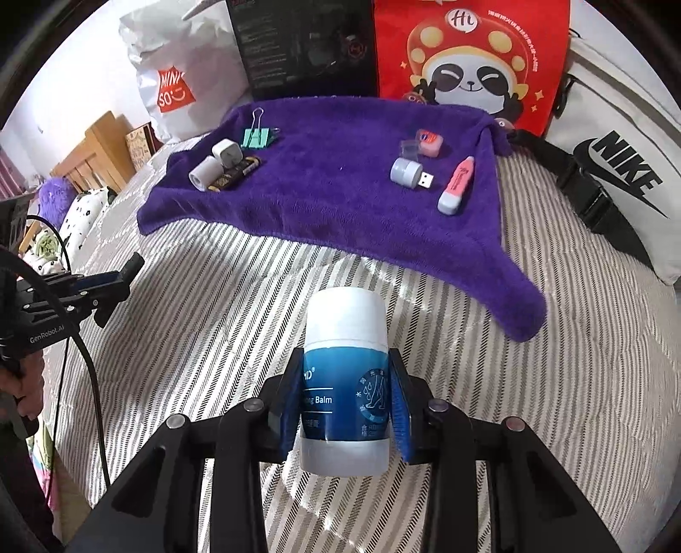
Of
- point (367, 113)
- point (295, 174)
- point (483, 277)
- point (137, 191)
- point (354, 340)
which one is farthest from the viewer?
point (137, 191)

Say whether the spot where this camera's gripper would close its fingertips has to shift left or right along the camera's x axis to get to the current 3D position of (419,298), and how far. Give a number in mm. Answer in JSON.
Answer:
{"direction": "right", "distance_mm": 46}

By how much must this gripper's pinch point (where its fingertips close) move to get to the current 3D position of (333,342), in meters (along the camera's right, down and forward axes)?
(-0.006, -0.017, -0.033)

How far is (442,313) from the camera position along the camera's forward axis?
15.8 cm

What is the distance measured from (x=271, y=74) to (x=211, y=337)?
1.244 ft

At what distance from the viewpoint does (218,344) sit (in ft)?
0.540

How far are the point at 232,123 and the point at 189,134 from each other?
0.150 m

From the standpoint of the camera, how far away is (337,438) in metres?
0.081

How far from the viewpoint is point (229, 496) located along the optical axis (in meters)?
0.041

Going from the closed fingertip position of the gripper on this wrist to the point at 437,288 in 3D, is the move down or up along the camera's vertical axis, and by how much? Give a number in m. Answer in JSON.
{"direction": "up", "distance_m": 0.037}

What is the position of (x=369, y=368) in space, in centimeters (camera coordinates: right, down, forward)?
(0.8, 2.9, 9.2)

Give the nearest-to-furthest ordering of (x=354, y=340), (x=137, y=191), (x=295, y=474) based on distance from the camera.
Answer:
(x=354, y=340) < (x=295, y=474) < (x=137, y=191)

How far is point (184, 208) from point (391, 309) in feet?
0.710

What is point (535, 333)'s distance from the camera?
131 mm

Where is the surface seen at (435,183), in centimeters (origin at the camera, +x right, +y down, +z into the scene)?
(8.0, -9.4, 21.0)

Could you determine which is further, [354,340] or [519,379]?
[519,379]

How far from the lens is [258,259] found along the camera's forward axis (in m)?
0.197

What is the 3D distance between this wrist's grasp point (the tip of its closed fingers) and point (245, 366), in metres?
0.072

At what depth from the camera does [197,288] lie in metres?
0.191

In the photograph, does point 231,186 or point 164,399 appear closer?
point 164,399

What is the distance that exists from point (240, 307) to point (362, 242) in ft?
0.321

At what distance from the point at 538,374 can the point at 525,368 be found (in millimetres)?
12

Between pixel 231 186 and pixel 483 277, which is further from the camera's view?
pixel 231 186

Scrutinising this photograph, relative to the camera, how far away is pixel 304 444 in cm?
8.8

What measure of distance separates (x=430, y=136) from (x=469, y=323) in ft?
0.620

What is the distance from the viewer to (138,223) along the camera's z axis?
0.769ft

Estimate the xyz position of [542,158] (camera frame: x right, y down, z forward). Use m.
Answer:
(0.241, -0.161, 0.223)
